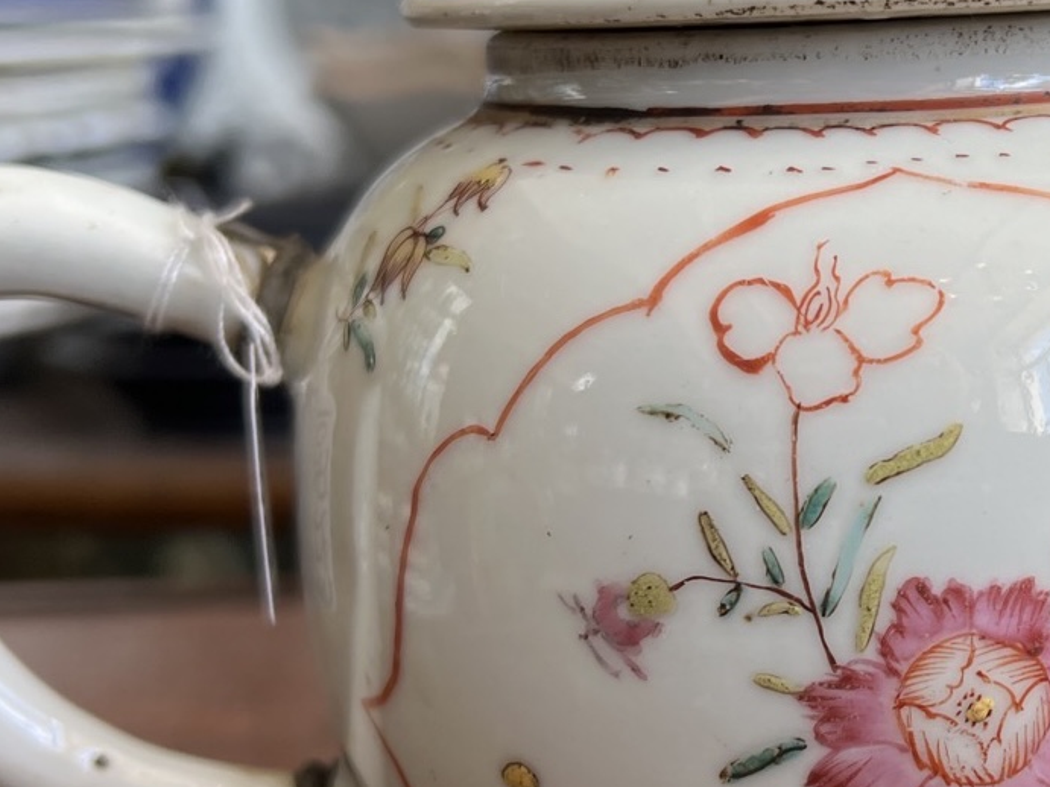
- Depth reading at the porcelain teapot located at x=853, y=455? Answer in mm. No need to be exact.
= 289
